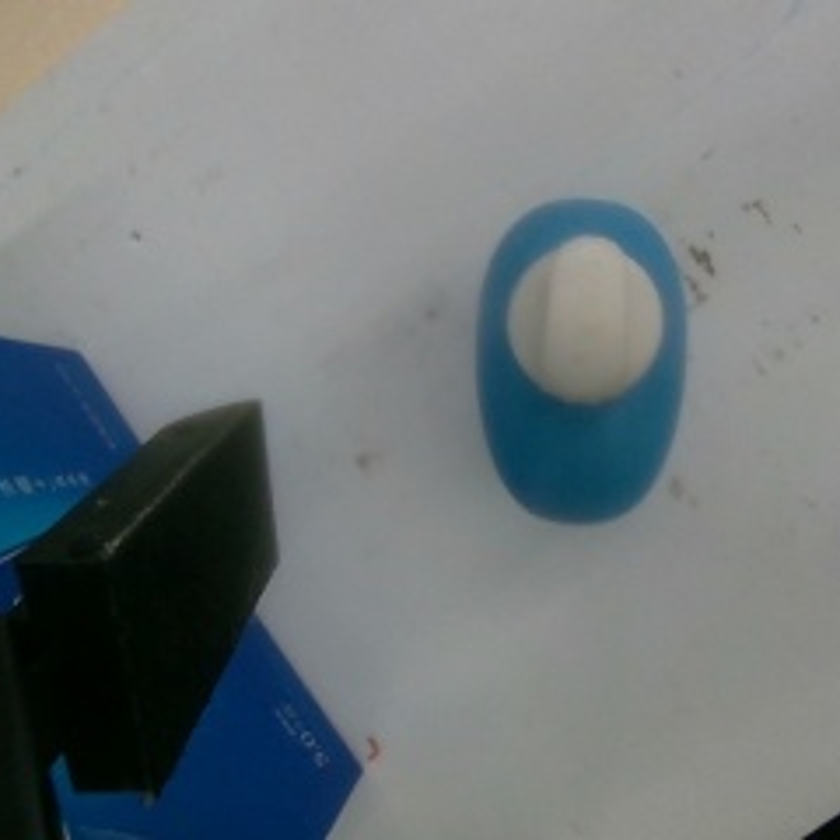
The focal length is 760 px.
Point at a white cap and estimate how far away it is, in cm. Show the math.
Location: (586, 306)
Edges: (530, 267), (639, 376)
Size in pixels = √((639 - 530)² + (376 - 267)²) = 154 px
Actual size ≈ 3.2 cm
Distance = focal length · actual size / size in pixels = 760 · 3.2 / 154 = 15.8 cm
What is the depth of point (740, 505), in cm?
33.9
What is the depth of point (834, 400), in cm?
33.5
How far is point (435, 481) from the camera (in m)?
0.352
